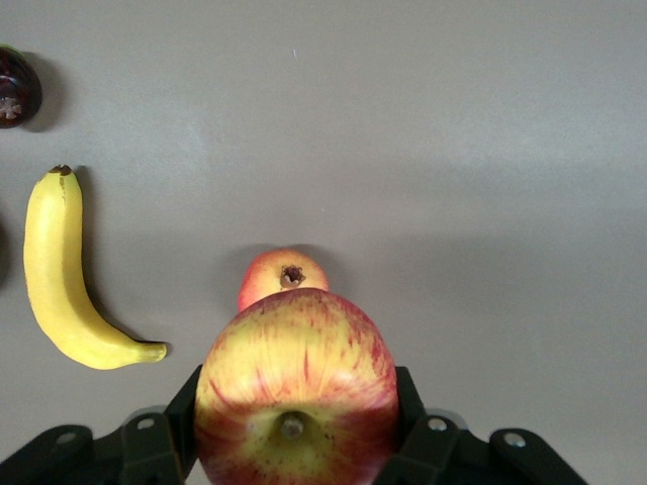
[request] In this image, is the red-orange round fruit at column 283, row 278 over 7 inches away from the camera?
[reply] Yes.
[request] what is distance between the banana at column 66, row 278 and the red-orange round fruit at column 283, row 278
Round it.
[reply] Approx. 8 inches.
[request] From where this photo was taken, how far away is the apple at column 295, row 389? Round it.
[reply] Approx. 4 inches.
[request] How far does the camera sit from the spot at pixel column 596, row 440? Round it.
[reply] Approx. 16 inches.
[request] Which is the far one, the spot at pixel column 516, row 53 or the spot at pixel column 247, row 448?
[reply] The spot at pixel column 516, row 53.
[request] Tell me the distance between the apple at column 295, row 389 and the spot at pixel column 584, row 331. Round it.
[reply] Approx. 15 inches.
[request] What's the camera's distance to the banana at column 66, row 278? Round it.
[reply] Approx. 13 inches.
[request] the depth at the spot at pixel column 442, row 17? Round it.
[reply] Approx. 13 inches.
